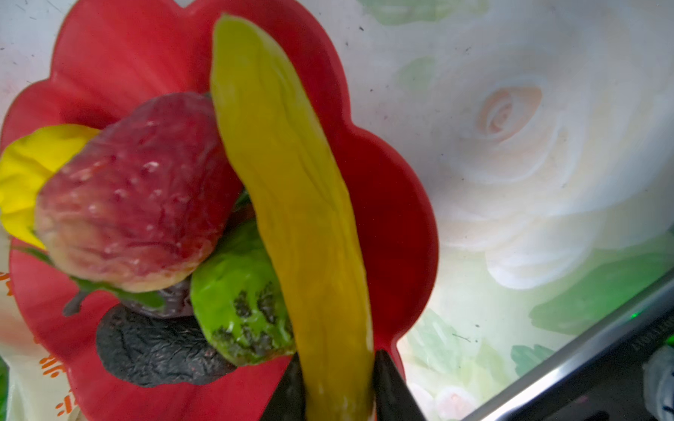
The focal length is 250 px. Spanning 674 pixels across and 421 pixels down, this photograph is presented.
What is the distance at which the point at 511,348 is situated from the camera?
0.477 ft

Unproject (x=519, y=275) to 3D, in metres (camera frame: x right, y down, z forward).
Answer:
(0.101, 0.034, 0.140)

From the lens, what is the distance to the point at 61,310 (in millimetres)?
170

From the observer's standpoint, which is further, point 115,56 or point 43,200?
point 115,56

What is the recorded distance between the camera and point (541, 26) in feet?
0.41

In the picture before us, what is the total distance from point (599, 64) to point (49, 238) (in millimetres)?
225

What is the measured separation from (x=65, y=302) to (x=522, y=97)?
0.30m

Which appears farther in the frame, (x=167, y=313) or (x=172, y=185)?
(x=167, y=313)

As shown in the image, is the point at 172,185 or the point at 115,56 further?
the point at 115,56

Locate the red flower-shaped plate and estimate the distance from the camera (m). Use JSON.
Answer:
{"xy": [126, 42], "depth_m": 0.133}

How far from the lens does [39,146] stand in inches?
4.55

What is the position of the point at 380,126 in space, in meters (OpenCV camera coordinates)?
(0.025, -0.045, 0.148)

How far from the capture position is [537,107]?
0.423ft

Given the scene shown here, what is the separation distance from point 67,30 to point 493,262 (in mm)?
245

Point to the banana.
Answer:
(290, 201)

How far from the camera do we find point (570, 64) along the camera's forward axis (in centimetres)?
12.4

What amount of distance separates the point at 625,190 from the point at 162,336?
0.828 ft

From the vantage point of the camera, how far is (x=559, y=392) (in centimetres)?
13.1

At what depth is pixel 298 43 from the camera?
10.5cm
